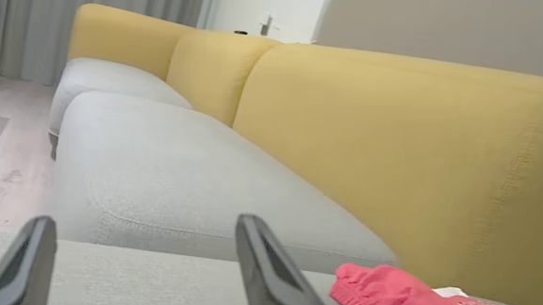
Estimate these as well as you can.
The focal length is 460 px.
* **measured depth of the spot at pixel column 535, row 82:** 88.0 cm
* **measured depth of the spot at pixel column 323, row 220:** 85.3 cm
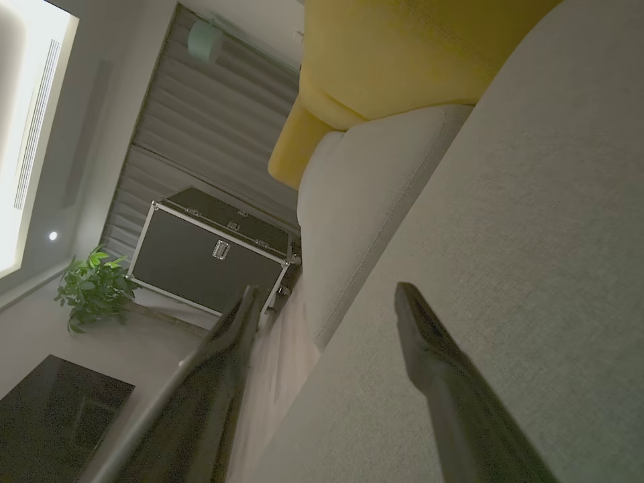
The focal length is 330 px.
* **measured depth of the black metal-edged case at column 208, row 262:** 274.3 cm
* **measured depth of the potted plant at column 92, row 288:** 303.0 cm
